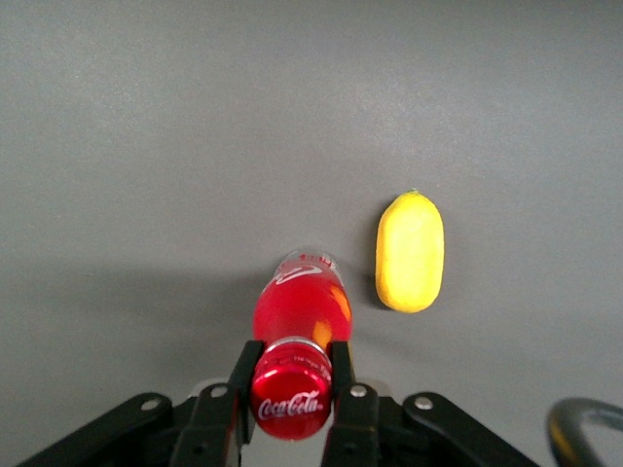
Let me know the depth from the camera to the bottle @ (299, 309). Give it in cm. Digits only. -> 16.9
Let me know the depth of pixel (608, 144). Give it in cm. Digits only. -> 29.7
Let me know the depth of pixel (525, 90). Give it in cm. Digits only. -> 29.2
